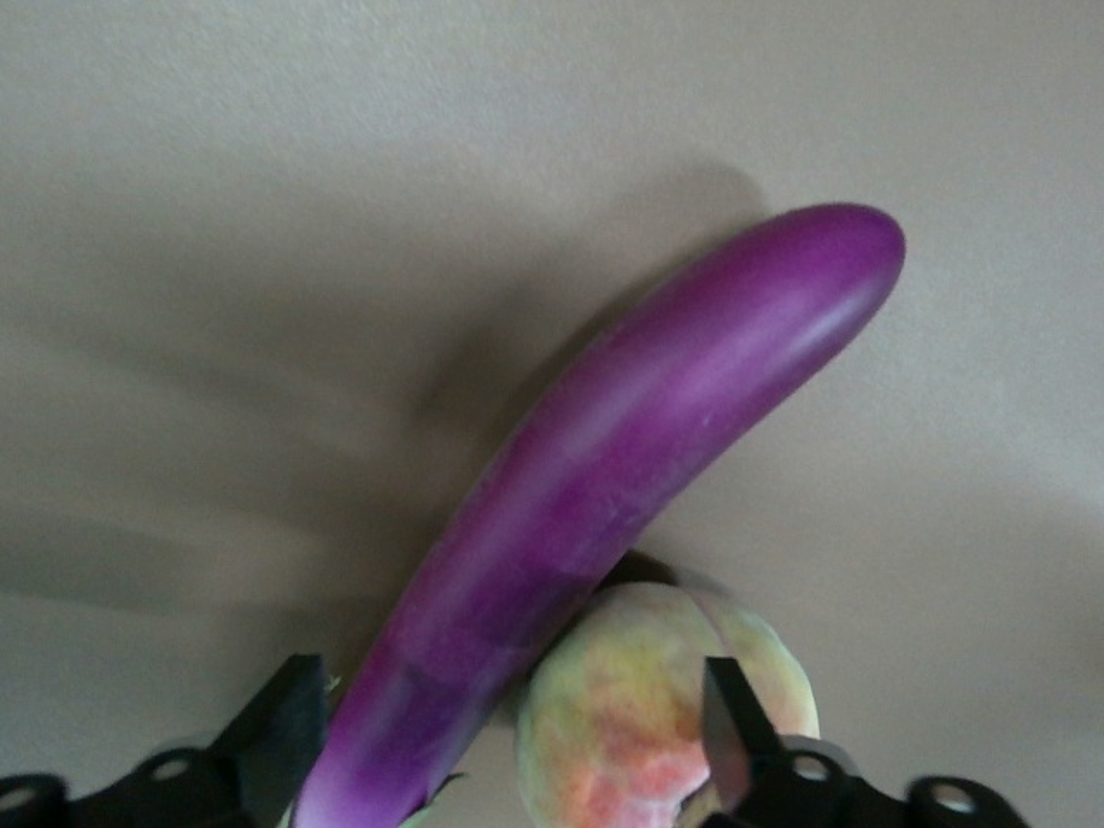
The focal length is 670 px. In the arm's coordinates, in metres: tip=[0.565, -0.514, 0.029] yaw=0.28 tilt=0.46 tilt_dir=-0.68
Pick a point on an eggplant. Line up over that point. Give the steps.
Eggplant: at (742, 326)
Going straight down, the gripper lands at: (515, 674)
Gap right in the image: about 0.051 m
Gap up in the image: about 0.084 m
Image right, in the arm's axes = (cos(yaw), sin(yaw)) = (cos(0.28), sin(0.28)) = (0.961, 0.276)
Image up, in the arm's axes = (-sin(yaw), cos(yaw)) = (-0.276, 0.961)
Move = gap right * image right + gap up * image up = 0.051 * (0.961, 0.276) + 0.084 * (-0.276, 0.961) = (0.026, 0.095) m
Target = tip + move = (0.565, -0.514) + (0.026, 0.095) = (0.591, -0.419) m
Distance to move = sqrt(0.026^2 + 0.095^2) = 0.098 m
Lined up already (within 0.02 m)? 0.098 >= 0.02, so no
